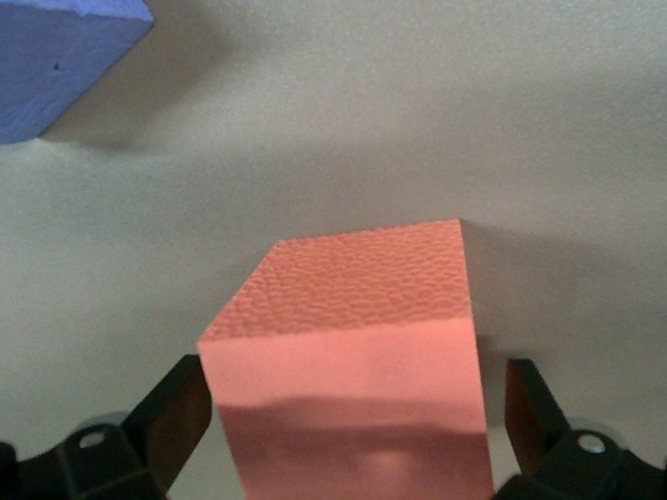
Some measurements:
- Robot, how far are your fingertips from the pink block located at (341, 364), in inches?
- around 2.7 inches
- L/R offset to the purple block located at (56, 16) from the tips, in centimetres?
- 6.4 centimetres left
